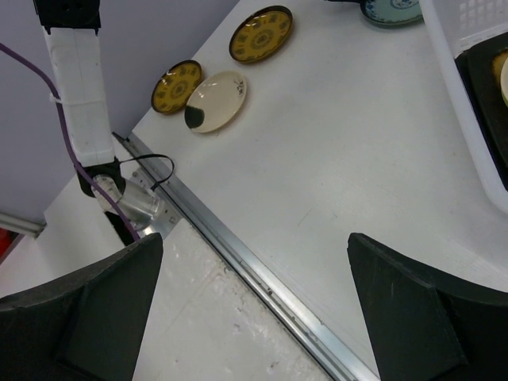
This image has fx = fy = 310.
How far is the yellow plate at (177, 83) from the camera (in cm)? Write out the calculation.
Actual span ≈ 14.6 cm
Opposite edges: (159, 111), (193, 61)
Span in the image = √((193 − 159)² + (111 − 61)²) = 60 px
Distance from the camera = focal length × actual span / span in the image = 310 × 14.6 / 60 = 75.4 cm
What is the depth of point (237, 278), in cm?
45.8
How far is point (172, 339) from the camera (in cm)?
46.7
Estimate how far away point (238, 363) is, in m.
0.40
